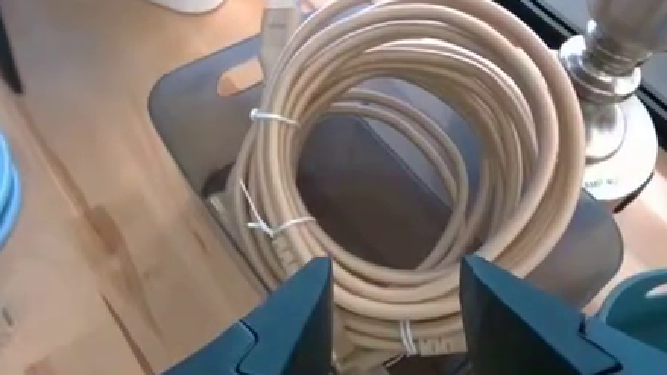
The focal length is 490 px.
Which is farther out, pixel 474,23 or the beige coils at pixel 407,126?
the beige coils at pixel 407,126
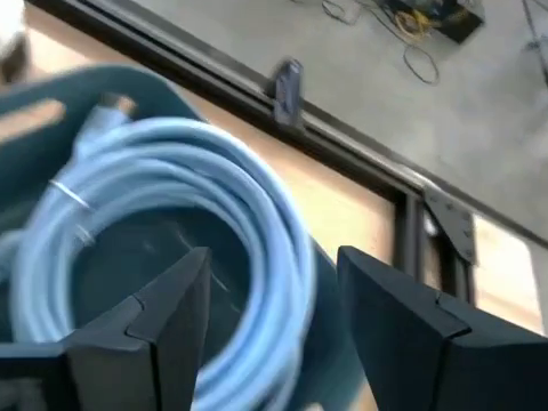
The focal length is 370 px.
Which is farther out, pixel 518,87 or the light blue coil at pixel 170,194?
pixel 518,87
